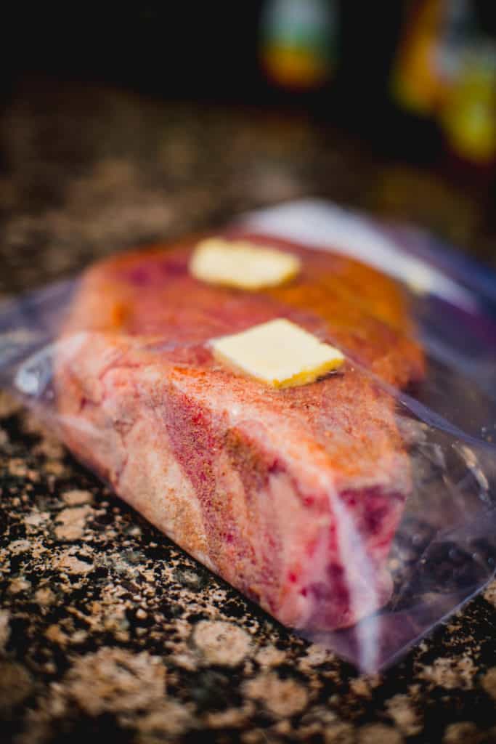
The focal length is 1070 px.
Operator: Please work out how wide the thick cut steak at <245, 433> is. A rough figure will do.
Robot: Around 0.12 m, I'd say.
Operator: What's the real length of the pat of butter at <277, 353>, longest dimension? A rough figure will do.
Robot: My estimate is 0.04 m.
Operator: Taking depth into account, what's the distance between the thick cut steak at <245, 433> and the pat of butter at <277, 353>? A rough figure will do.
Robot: Around 0.03 m.
